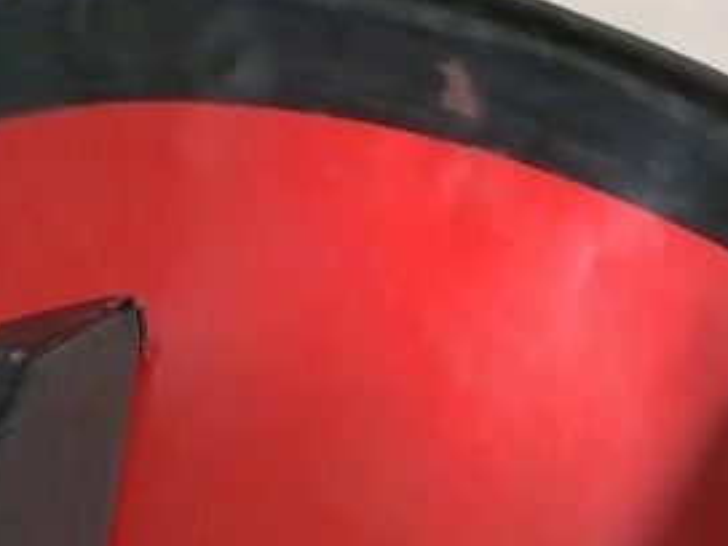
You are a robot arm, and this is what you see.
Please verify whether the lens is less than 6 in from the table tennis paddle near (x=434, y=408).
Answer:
Yes
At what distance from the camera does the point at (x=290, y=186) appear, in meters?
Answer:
Around 0.118 m.
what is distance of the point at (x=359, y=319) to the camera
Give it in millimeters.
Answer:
Somewhere near 111 mm.
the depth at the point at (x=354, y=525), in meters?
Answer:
About 0.101 m from the camera.
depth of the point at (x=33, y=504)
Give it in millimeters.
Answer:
Close to 75 mm.
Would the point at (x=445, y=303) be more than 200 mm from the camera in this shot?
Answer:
No
